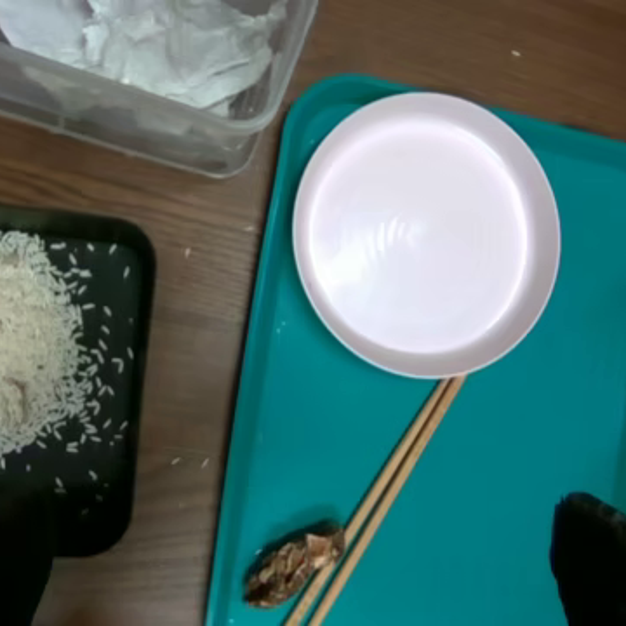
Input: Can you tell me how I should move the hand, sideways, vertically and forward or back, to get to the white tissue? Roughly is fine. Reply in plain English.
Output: 7 cm left, 7 cm up and 28 cm forward in the hand's frame.
